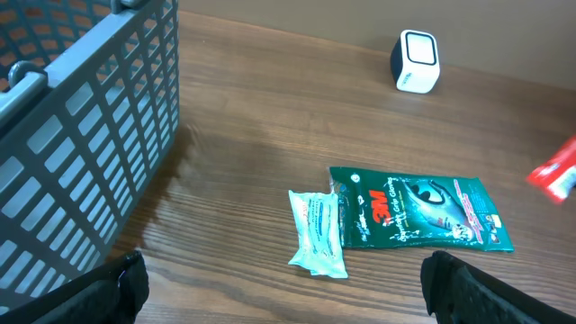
Question: Where does the basket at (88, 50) lie vertically with respect to the gripper's line of approach, according to the wrist camera in centimeters? No need to be exact.
Answer: up 5

Question: Exercise: find the lateral displacement from the fingertips to the green pouch. Measure in centimeters. No need to be exact.
Answer: right 18

Question: Compute the lateral displacement of the basket from the center of the fingertips. Measure in centimeters. No need to be exact.
Answer: left 14

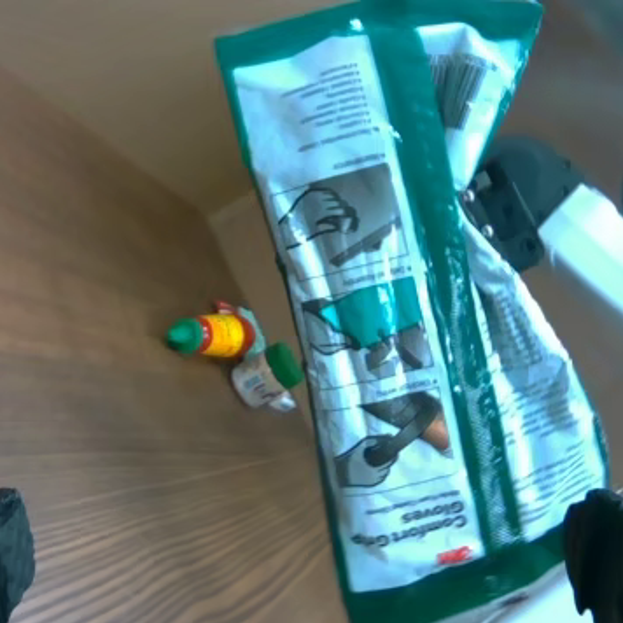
Question: Where does the barcode lie vertically with respect to the gripper's line of approach, according to the wrist camera in centimeters? No need to be exact.
Answer: up 6

Question: Exercise: find the lateral displacement from the fingertips to the barcode. Measure in centimeters. No need to be exact.
Answer: right 6

